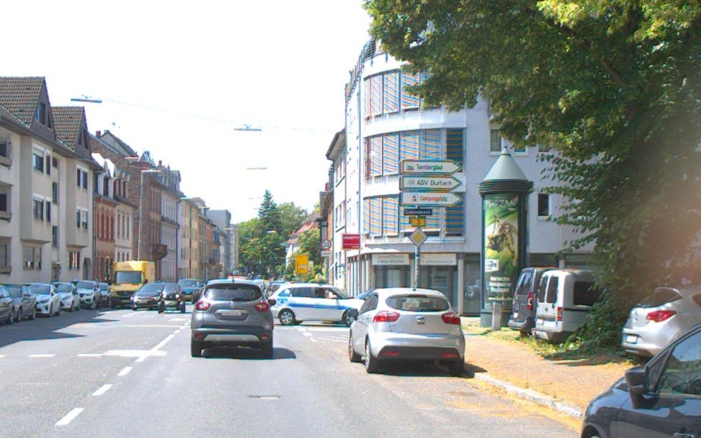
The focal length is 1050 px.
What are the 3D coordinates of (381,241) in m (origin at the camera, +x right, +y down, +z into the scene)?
(1.45, 1.05, 49.84)

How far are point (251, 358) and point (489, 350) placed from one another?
17.3ft

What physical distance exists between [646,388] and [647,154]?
1542 cm

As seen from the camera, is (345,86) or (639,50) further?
(345,86)

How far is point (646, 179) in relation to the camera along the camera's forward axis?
20.4 metres

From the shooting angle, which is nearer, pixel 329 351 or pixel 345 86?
pixel 329 351

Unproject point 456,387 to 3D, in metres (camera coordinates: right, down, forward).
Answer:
(1.64, 2.48, 16.19)

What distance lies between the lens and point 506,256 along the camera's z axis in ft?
107

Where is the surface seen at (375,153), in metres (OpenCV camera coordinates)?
(1.15, -2.99, 50.24)

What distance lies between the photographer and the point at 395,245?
49044mm

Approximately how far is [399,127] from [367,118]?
3.03m

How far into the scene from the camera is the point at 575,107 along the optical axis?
928 inches

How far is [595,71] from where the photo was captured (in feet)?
68.6

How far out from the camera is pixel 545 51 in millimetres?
21041

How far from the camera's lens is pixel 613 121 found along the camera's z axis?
65.1 ft

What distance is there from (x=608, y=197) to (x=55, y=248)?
5244 centimetres

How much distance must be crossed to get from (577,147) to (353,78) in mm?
39922

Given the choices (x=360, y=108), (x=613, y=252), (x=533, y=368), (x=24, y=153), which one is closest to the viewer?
(x=533, y=368)

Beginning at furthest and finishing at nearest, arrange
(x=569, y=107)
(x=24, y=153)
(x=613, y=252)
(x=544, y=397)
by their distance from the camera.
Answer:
(x=24, y=153), (x=613, y=252), (x=569, y=107), (x=544, y=397)

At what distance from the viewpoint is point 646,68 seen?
2015 centimetres

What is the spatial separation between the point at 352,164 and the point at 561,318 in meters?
37.2

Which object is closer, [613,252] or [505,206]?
[613,252]

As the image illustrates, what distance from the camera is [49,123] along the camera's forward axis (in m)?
63.9
